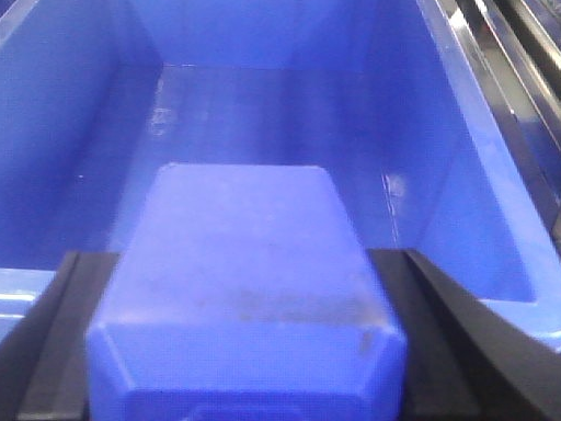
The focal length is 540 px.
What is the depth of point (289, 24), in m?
0.65
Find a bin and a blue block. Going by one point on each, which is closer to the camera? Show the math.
Bin: pixel (201, 45), depth ≈ 66.5 cm
Blue block: pixel (244, 310), depth ≈ 6.9 cm
Compare the depths: 6.9 < 66.5
Answer: blue block
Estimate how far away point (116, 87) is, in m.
0.64
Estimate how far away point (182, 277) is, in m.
0.07
